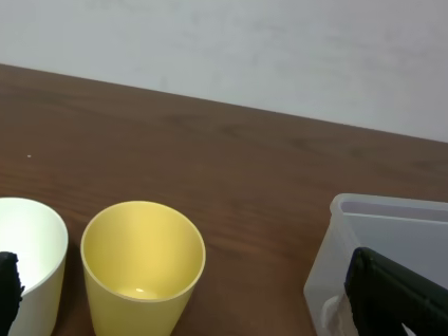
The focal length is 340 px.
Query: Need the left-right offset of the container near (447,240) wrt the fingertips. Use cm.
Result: 22.4 cm to the right.
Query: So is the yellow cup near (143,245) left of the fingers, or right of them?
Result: Left.
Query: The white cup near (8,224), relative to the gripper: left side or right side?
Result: Left.
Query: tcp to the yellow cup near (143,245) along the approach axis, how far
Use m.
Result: ~0.121 m.
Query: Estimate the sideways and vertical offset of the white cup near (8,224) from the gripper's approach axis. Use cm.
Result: 11.1 cm to the left; 7.5 cm down.
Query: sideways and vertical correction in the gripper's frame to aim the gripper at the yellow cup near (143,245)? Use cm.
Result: 2.4 cm to the left; 10.2 cm down.
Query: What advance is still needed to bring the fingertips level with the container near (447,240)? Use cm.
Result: ~14.8 cm.
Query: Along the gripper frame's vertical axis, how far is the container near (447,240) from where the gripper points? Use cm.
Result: 12.1 cm down.
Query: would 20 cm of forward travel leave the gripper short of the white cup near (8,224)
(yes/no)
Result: No.
